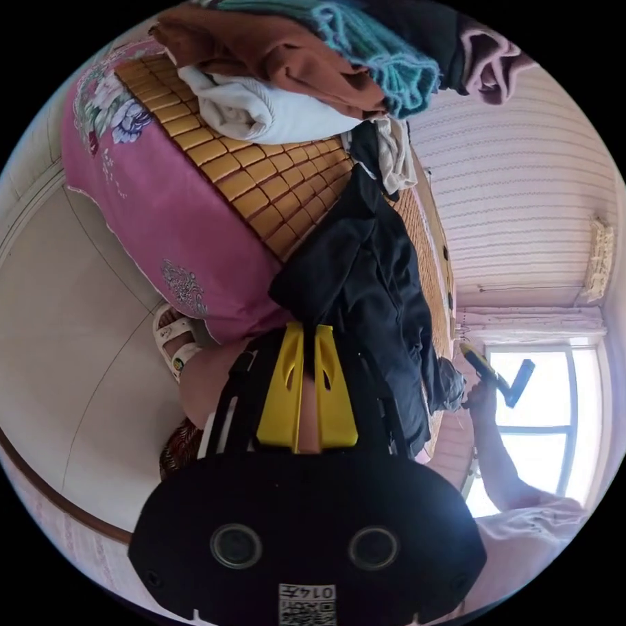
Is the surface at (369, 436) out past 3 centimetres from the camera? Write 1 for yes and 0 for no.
1
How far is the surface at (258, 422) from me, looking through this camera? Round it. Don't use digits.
six centimetres
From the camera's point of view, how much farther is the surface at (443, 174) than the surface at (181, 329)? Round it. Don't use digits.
eighty centimetres
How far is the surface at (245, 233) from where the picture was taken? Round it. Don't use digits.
eighteen centimetres
